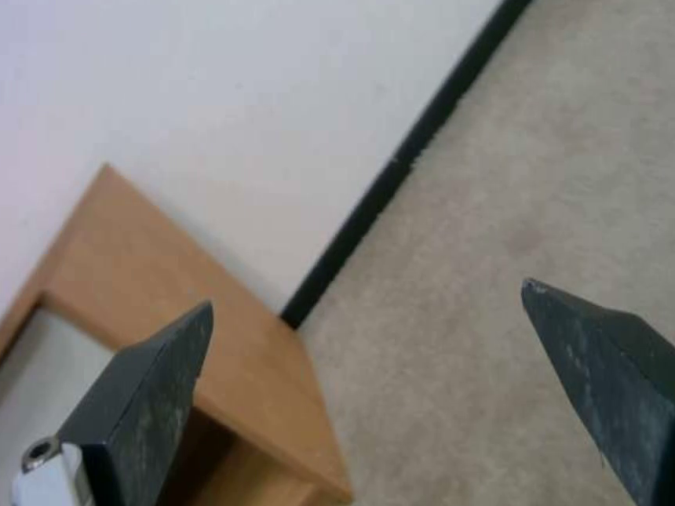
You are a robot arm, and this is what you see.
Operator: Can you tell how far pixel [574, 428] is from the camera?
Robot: about 16.3 inches
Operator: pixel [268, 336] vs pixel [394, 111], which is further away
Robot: pixel [394, 111]
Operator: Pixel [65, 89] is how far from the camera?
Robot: about 23.9 inches
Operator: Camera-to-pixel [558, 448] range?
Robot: about 16.4 inches
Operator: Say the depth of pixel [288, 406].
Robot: about 22.6 inches
